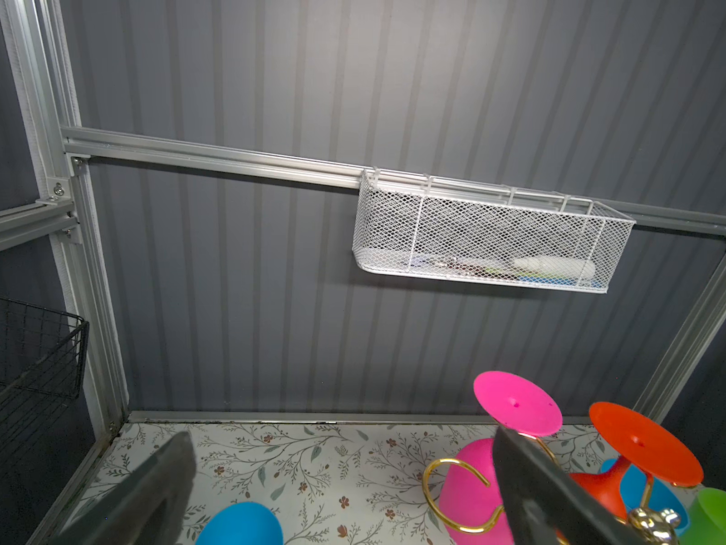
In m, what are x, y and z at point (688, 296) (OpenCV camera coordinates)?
(0.690, 0.048, 0.695)

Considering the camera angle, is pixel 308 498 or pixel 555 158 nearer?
pixel 308 498

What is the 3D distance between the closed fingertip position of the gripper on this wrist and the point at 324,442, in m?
0.551

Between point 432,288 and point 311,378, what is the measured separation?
29.9cm

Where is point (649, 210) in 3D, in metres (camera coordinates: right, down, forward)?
(0.513, -0.104, 0.583)

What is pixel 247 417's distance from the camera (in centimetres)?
59.6

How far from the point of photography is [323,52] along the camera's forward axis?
426mm

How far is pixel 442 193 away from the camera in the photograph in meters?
0.504

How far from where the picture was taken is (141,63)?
0.396 m

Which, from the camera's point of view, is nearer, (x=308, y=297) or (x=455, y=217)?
(x=455, y=217)

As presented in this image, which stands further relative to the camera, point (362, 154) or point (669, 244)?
point (669, 244)

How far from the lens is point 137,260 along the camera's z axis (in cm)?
48.7

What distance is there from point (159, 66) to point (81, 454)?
0.612m

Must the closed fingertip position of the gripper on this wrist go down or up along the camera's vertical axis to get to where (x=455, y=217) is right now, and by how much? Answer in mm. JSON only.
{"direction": "up", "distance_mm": 118}

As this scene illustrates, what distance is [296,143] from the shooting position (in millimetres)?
463

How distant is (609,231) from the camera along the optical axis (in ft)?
1.483

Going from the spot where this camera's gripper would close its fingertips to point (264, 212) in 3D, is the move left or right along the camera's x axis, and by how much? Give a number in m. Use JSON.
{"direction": "left", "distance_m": 0.156}

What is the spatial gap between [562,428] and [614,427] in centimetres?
51.6

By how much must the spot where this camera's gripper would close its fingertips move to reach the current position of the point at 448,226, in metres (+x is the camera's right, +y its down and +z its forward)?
(0.118, -0.108, 0.319)

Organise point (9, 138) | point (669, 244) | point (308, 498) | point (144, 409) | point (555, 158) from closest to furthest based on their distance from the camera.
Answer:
point (9, 138)
point (308, 498)
point (555, 158)
point (144, 409)
point (669, 244)

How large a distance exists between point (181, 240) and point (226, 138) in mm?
174

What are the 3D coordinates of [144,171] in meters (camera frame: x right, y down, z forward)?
(-0.332, -0.143, 0.442)

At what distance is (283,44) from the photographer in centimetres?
41.5

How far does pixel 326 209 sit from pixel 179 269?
27.1 centimetres

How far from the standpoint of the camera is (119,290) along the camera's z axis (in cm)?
50.0

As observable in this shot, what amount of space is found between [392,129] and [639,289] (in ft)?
1.991

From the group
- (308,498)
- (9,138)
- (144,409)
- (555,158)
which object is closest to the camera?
(9,138)
